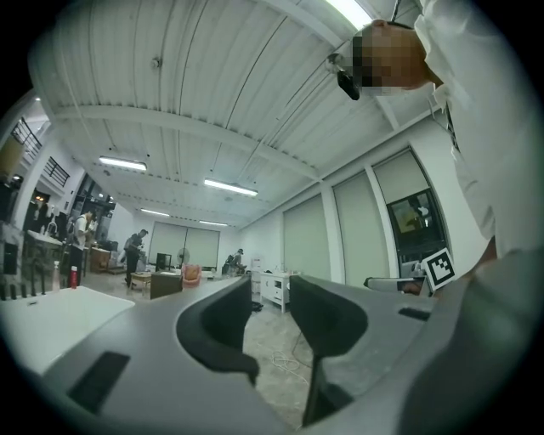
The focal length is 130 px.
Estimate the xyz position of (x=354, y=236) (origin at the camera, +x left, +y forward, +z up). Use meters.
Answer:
(-1.528, 2.092, -0.414)

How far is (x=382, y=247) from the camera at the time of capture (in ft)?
5.352

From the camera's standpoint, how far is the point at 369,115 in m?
1.336

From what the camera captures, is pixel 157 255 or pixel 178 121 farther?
pixel 157 255

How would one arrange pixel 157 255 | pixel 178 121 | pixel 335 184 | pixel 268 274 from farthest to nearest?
pixel 157 255 → pixel 268 274 → pixel 335 184 → pixel 178 121

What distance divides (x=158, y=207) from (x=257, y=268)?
4.458m

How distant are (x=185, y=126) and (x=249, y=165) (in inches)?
54.21

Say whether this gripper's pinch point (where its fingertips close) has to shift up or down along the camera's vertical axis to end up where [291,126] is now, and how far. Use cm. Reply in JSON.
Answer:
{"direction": "up", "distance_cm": 137.5}

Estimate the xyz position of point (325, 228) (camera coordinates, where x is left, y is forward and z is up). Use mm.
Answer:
(-1218, 2677, -329)

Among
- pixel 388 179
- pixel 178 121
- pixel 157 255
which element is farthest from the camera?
pixel 157 255

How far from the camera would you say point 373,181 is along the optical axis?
70.04 inches

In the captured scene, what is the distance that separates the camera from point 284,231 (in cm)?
386.0

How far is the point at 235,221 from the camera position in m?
5.389

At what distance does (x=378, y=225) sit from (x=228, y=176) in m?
3.162

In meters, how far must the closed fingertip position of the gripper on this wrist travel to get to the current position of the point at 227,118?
2.127

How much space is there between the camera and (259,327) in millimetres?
1698

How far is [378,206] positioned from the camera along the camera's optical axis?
166.4 cm

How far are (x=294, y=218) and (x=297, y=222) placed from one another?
0.514 ft

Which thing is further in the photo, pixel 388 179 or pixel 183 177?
pixel 183 177

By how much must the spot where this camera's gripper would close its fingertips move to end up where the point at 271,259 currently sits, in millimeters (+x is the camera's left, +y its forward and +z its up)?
(-28, 3772, -1373)

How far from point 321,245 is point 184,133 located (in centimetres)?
337.8

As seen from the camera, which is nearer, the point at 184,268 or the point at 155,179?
the point at 155,179

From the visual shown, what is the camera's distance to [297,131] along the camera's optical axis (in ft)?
5.833

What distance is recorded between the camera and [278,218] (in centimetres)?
406.1

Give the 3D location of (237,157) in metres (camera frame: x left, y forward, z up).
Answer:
(0.627, 2.306, 1.082)

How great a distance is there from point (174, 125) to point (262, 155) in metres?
1.412

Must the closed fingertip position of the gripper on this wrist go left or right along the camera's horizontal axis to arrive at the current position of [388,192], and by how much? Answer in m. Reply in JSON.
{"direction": "right", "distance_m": 1.934}
